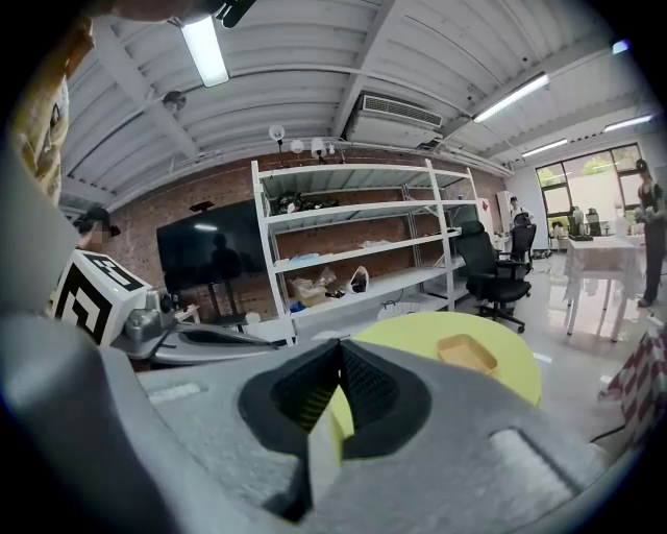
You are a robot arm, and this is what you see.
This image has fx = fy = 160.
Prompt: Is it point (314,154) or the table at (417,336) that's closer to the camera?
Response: the table at (417,336)

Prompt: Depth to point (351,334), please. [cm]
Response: 157 cm

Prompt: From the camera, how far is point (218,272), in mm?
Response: 1319 mm

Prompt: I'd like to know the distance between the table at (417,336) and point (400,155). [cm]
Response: 286 cm

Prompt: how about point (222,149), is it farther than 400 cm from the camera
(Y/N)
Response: N

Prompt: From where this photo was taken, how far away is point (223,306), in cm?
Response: 169 cm

